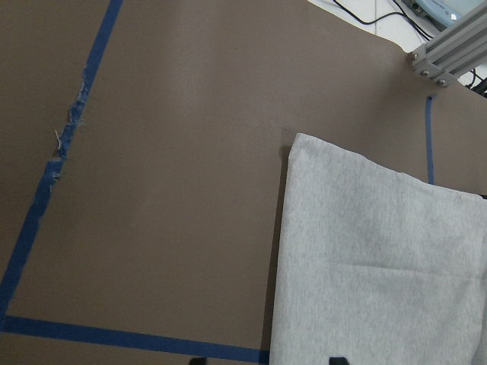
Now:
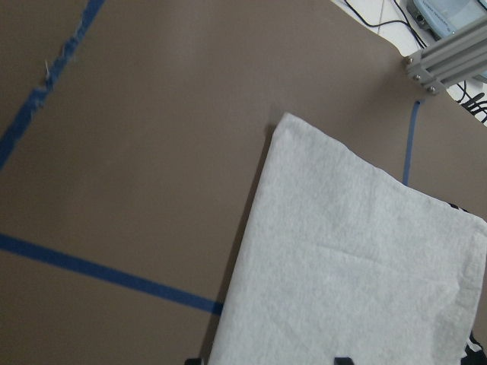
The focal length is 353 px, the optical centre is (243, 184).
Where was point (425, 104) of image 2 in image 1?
[438, 98]
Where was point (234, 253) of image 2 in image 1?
[271, 289]
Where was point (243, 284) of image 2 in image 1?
[285, 321]
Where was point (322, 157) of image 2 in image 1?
[342, 172]
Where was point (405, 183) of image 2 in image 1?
[432, 183]
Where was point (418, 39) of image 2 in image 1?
[418, 28]
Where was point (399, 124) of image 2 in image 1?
[415, 122]
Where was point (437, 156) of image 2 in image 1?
[459, 148]
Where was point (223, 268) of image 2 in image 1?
[262, 306]
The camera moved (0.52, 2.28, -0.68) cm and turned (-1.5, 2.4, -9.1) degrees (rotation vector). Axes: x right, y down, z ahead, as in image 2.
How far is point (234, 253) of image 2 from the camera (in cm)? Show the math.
Match in image 1: (271, 289)
Lens distortion: small
Corrected for the turn = (271, 289) rotated by (1.5, -2.4, 9.1) degrees = (240, 281)
Parallax in y = 281 - 253 = 28 px
Pixels from centre = 281 - 184 = 97 px
Depth = (focal length × move down - pixels from centre × move ahead) / parallax = (353 × 2.28 - 97 × (-0.68)) / 28 = (804.84 - (-65.96)) / 28 = 870.8 / 28 = 31.1 cm
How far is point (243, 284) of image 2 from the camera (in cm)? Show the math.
Match in image 1: (285, 321)
Lens distortion: small
Corrected for the turn = (285, 321) rotated by (1.5, -2.4, 9.1) degrees = (249, 314)
Parallax in y = 314 - 284 = 30 px
Pixels from centre = 314 - 184 = 130 px
Depth = (focal length × move down - pixels from centre × move ahead) / parallax = (353 × 2.28 - 130 × (-0.68)) / 30 = (804.84 - (-88.4)) / 30 = 893.24 / 30 = 29.8 cm
